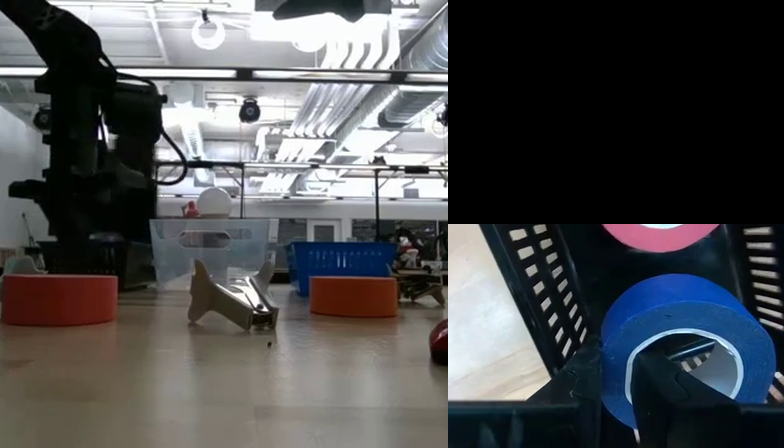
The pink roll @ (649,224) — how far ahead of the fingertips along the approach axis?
about 0.014m
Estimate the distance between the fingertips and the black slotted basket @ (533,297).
about 0.042m
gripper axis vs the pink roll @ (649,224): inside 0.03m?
no
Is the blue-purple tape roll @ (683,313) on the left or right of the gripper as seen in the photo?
right
